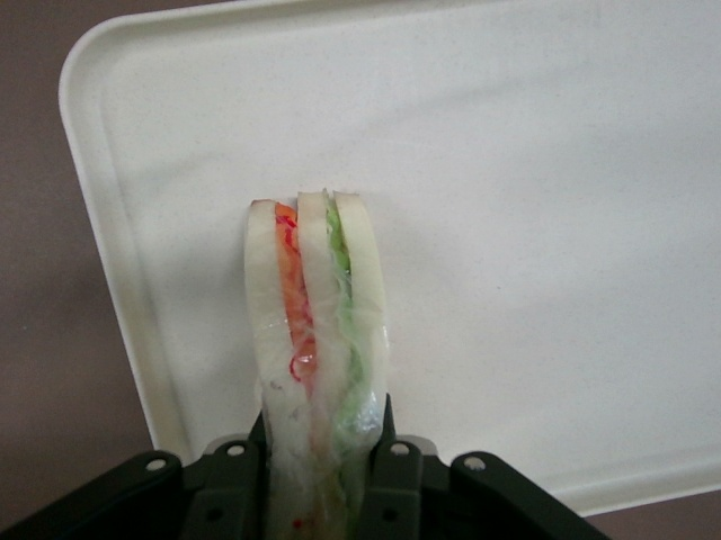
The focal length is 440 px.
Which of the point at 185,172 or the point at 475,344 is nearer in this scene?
the point at 185,172

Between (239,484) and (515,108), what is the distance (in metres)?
0.190

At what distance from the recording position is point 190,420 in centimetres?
21.3

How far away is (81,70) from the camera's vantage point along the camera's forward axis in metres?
0.181

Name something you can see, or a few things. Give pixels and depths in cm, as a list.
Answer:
- sandwich (318, 339): 15.0 cm
- cream tray (541, 203): 21.1 cm

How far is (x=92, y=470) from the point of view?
0.216 metres

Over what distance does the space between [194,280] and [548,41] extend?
196 millimetres

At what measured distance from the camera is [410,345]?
21.7 cm

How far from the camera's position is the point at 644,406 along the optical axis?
0.775 feet

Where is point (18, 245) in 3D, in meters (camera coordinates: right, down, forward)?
(-0.155, -0.014, 0.195)

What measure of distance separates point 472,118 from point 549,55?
0.046 metres

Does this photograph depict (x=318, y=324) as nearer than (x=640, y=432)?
Yes

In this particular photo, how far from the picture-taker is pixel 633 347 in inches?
9.04

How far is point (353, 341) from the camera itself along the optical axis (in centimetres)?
15.0

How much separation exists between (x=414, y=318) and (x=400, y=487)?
12.2 centimetres

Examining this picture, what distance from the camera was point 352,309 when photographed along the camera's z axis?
0.155 metres

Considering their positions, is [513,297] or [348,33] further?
[513,297]

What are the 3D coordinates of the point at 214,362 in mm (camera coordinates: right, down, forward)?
(-71, 42, 209)
